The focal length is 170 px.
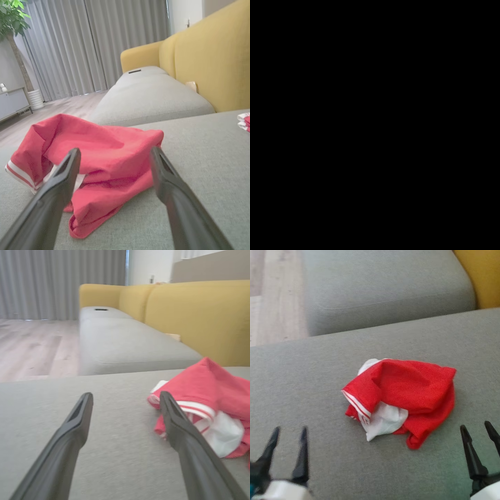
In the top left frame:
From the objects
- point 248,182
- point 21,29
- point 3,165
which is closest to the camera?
point 248,182

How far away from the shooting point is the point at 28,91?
337.5 cm

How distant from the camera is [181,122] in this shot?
0.452m

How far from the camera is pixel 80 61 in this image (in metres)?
3.859

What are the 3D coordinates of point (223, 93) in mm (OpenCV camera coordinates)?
(369, -116, 677)

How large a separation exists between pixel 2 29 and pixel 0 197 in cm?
369.5

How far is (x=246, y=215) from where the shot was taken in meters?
0.193

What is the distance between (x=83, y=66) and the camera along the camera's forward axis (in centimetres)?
388.7

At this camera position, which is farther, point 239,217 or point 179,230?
point 239,217

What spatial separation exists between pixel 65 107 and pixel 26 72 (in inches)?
47.20

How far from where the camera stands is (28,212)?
0.198ft

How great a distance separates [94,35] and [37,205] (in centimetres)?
411.3

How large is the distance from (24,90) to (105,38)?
1935mm

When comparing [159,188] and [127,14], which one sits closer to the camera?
[159,188]

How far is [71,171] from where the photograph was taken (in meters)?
0.087

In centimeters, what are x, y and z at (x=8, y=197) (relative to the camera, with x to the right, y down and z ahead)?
(-21.3, 13.3, 28.6)

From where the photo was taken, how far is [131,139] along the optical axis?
0.278 metres

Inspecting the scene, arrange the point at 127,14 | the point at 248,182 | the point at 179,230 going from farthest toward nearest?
the point at 127,14 > the point at 248,182 > the point at 179,230

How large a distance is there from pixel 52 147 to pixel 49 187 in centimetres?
20.6

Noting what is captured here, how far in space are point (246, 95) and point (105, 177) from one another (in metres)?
0.590

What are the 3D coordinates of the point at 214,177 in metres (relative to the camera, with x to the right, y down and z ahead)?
(0.129, 0.077, 0.250)

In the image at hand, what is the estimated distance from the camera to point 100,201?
200mm

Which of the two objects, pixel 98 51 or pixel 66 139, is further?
pixel 98 51
